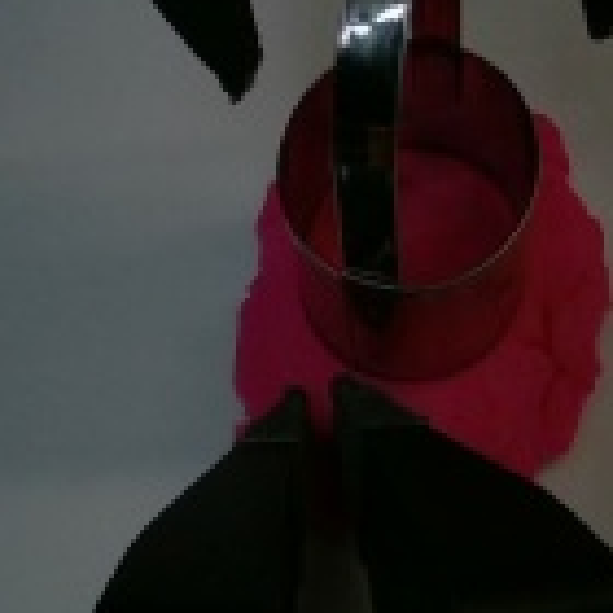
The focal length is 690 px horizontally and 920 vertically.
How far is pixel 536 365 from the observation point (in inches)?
5.24

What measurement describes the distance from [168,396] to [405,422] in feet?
0.24

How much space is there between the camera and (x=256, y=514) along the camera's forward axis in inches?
3.63

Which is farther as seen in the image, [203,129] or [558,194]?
[203,129]

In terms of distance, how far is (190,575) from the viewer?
7.9cm

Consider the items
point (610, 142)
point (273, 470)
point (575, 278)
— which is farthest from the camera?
point (610, 142)

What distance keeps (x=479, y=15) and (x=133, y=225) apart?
11.4 cm

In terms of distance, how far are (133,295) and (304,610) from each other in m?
0.08

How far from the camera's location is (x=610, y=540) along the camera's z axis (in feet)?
0.45

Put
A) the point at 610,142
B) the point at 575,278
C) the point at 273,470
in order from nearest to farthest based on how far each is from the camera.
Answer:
the point at 273,470
the point at 575,278
the point at 610,142

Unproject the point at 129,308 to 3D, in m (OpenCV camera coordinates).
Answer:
(-0.047, 0.000, 0.183)

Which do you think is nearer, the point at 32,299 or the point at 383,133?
the point at 383,133

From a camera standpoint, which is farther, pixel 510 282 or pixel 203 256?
pixel 203 256

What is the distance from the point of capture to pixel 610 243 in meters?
0.17

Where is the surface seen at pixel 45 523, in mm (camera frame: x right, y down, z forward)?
(-61, 38, 160)

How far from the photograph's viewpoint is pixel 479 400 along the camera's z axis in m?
0.13

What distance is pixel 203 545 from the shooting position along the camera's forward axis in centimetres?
8.5

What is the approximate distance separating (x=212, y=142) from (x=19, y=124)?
6.8 cm

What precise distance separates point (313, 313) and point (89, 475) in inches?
2.62

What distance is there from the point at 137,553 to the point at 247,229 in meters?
0.11

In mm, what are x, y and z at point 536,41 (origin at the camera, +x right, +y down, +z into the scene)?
(68, -58, 200)

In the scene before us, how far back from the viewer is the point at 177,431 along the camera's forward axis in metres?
0.17

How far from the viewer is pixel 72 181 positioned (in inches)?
8.12
